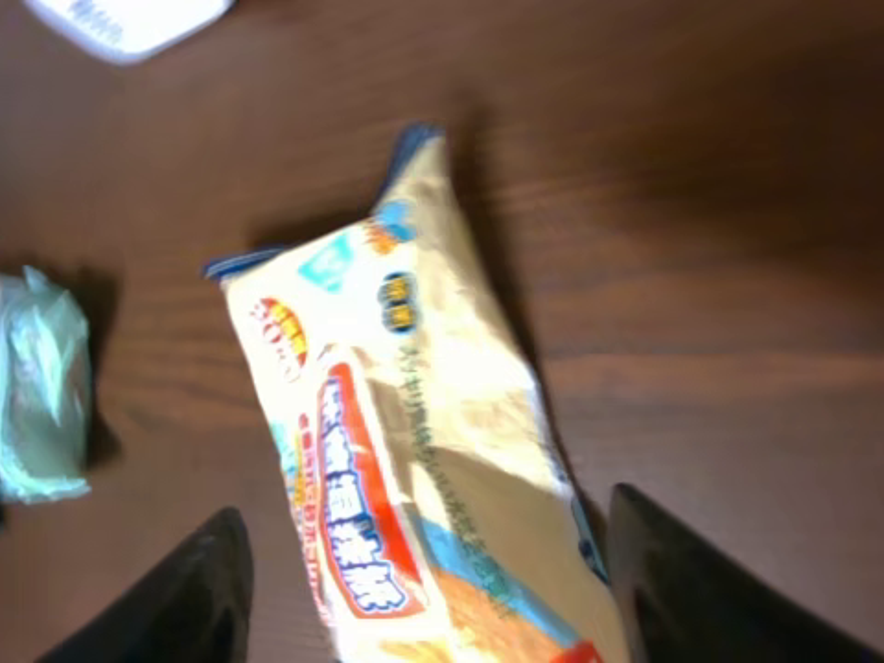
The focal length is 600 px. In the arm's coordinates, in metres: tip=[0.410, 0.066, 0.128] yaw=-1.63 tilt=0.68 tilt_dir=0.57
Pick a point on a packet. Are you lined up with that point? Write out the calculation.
Packet: at (455, 569)
Going straight down, the gripper lands at: (569, 462)
Error right in the image ≈ -0.025 m
Error up in the image ≈ -0.029 m
Image right, in the arm's axes = (cos(yaw), sin(yaw)) = (cos(-1.63), sin(-1.63)) = (-0.059, -0.998)
Image up, in the arm's axes = (-sin(yaw), cos(yaw)) = (0.998, -0.059)
Move = error right × image right + error up × image up = -0.025 × (-0.059, -0.998) + (-0.029) × (0.998, -0.059) = (-0.027, 0.027) m
Target = tip + move = (0.410, 0.066) + (-0.027, 0.027) = (0.383, 0.093) m
Length of the move = √((-0.027)² + 0.027²) = 0.038 m
Lined up (within 0.02 m)? 0.038 ≥ 0.02, so no
